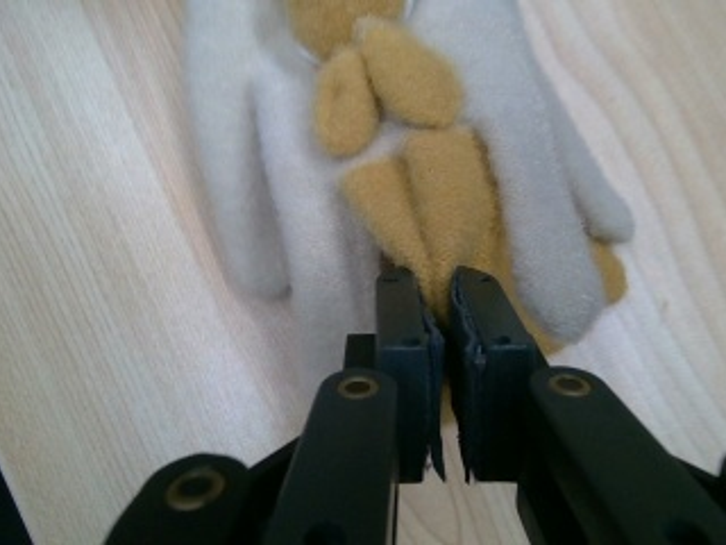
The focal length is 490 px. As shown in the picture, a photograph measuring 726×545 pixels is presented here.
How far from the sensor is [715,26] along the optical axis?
0.573 ft

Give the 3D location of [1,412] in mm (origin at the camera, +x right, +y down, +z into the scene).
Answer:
(-115, 44, 161)

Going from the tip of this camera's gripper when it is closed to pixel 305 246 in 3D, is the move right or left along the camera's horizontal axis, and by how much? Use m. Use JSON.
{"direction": "left", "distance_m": 0.030}

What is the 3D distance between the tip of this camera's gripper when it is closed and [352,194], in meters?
0.04

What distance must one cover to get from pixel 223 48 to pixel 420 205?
8.0 cm

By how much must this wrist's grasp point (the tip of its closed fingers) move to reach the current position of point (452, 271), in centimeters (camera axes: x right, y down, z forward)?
(0.6, -0.9, 0.3)

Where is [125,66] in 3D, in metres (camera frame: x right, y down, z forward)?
(-0.080, -0.069, 0.169)

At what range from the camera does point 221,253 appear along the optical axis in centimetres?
16.5

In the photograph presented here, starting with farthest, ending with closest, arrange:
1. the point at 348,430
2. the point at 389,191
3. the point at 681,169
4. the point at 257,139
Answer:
the point at 681,169, the point at 257,139, the point at 389,191, the point at 348,430

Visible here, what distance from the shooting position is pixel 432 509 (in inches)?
6.29

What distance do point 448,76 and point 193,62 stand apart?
77 millimetres

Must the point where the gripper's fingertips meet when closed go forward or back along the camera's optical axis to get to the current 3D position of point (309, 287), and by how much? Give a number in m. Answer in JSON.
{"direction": "forward", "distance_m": 0.023}

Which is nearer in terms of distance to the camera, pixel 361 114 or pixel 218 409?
pixel 361 114

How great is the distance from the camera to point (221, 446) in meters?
0.16

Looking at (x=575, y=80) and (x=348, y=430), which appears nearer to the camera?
(x=348, y=430)

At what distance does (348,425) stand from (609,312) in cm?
13.5

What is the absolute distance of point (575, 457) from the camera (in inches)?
2.21

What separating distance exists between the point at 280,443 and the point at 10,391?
8.8 centimetres

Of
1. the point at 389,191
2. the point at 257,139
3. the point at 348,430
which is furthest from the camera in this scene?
the point at 257,139

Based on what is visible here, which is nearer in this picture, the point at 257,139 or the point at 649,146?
the point at 257,139

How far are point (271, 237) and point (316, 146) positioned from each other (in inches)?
1.47

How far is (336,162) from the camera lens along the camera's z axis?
131mm

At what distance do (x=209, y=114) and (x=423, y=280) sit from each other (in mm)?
85

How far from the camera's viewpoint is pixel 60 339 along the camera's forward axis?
6.42 inches

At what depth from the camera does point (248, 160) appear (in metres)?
0.15

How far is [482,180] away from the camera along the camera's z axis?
4.99 inches

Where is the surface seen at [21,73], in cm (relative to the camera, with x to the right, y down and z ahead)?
(-11.3, -6.6, 16.9)
